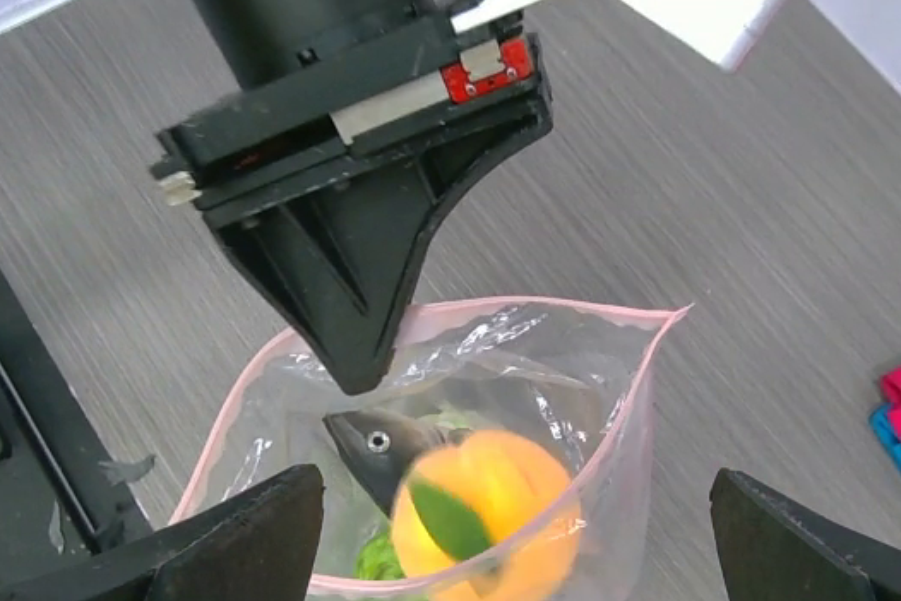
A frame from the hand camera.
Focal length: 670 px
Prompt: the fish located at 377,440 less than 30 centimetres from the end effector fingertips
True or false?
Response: true

